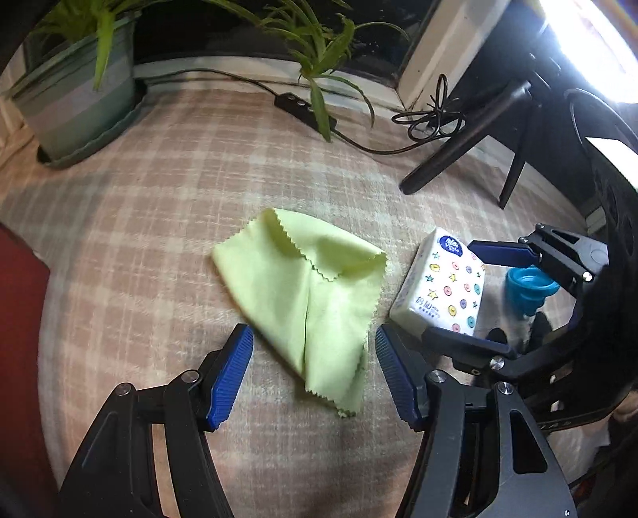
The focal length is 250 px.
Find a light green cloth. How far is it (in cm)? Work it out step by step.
Location: (304, 279)
Edge pixels: (269, 342), (381, 250)
Size in pixels = √((381 − 269)² + (342 − 250)²) = 145 px
Real size ≈ 7.7 cm
Distance = focal length × real size ÷ size in pixels = 250 × 7.7 ÷ 145 = 13.3 cm
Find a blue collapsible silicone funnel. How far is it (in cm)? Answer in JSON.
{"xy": [519, 281], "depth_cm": 17.6}
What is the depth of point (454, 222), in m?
0.20
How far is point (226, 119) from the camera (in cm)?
19.1
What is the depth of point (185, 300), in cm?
12.3
